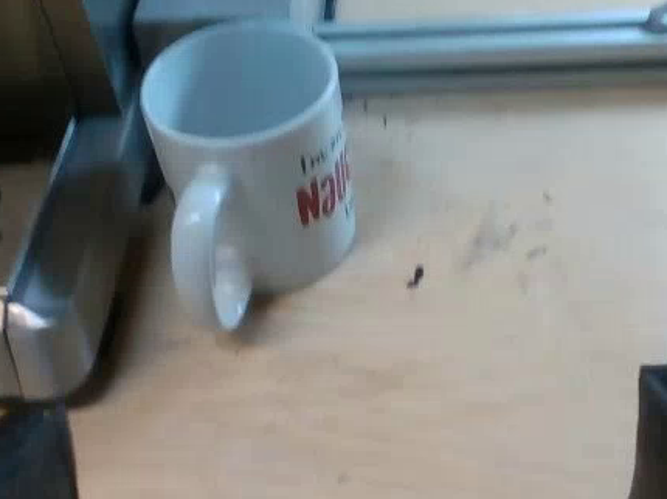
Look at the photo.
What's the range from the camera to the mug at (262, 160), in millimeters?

Roughly 364 mm.

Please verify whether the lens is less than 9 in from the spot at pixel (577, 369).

nope

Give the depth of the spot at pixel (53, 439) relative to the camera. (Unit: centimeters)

Approximately 10.0 cm.

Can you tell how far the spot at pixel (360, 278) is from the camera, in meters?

Its depth is about 0.429 m.

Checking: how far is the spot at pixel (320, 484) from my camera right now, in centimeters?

Somewhere near 36.0 cm.

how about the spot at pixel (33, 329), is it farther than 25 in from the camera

nope

